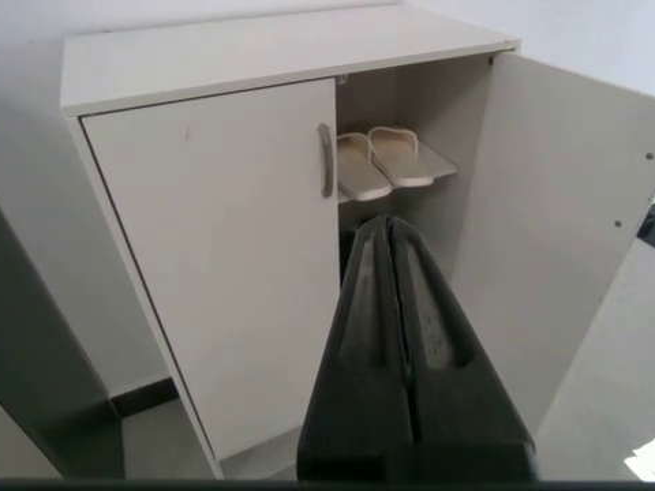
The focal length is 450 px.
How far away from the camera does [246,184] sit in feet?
1.58

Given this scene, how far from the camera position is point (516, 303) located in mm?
642

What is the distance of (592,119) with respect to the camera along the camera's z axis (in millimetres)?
450

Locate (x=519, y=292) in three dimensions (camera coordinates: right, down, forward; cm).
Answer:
(27.2, 6.7, 62.9)

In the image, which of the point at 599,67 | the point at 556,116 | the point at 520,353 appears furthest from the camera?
the point at 599,67

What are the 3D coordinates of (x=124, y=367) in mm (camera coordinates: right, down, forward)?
(-408, 247, 932)

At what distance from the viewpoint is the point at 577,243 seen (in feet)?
1.68

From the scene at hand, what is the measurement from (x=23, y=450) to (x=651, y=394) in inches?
49.98

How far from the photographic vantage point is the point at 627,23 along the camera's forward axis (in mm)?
956

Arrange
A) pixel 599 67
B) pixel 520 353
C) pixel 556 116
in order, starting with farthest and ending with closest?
1. pixel 599 67
2. pixel 520 353
3. pixel 556 116

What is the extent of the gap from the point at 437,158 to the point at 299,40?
292 millimetres

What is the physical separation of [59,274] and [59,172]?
0.610 feet

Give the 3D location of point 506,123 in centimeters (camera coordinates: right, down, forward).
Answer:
(22.6, -15.4, 56.3)

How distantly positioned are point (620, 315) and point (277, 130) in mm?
1148

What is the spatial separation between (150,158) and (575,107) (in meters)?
0.43

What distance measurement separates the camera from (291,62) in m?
0.45

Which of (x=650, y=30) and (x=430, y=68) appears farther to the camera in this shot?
(x=650, y=30)

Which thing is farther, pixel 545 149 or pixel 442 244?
pixel 442 244

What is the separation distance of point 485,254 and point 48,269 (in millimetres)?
690

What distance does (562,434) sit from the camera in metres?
0.99

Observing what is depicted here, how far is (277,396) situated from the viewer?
0.73 m

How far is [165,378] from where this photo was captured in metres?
0.99

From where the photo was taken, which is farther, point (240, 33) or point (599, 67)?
point (599, 67)
